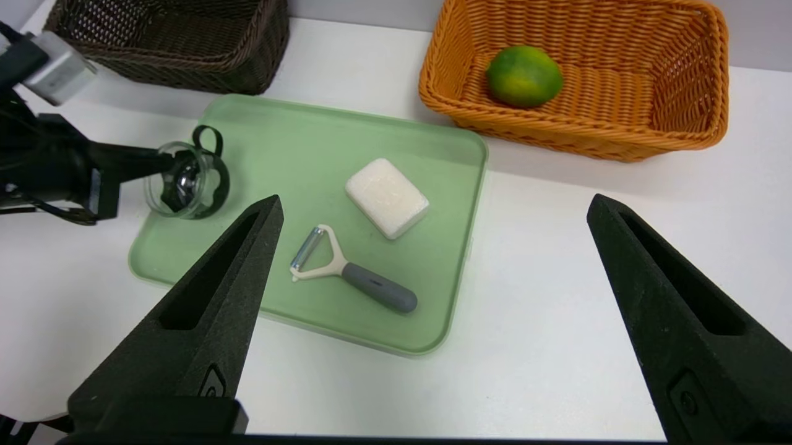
If the peeler at (386, 291) were picked up and set down at the green fruit at (523, 73), it would have traveled across the image to the right.
The displacement taking the white soap-like block at (391, 201) to the green fruit at (523, 73), expressed in the camera's left/right, up/down and forward/back, is 14.3 centimetres right, 13.9 centimetres up and 0.7 centimetres back.
If the robot picked up the green tray at (298, 146), it would carry it to the green fruit at (523, 73) by moving it to the right in the frame.
In this shot, the vertical image direction of the green tray at (298, 146) with respect to the peeler at (386, 291) is up.
